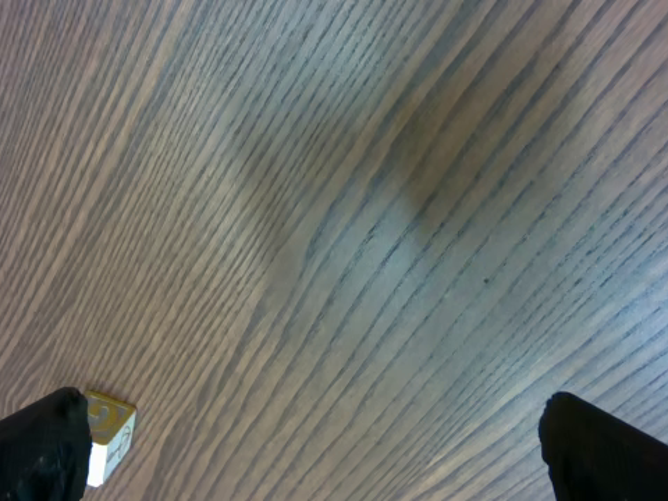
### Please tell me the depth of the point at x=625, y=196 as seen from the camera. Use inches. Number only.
7

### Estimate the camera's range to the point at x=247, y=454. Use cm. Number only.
25

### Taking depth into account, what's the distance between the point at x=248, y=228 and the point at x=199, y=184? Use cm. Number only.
3

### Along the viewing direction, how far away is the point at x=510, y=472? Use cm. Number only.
23

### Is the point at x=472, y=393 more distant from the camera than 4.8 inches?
yep

